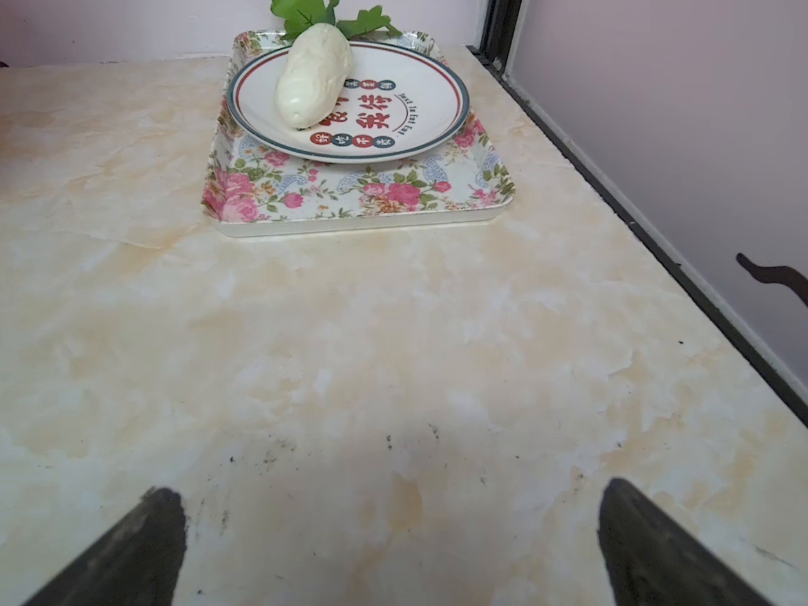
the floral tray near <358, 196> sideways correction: left 0.027 m
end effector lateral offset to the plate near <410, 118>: right 0.013 m
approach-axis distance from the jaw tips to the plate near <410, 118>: 0.330 m
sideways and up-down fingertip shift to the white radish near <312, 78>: left 0.064 m and up 0.062 m
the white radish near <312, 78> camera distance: 0.329 m
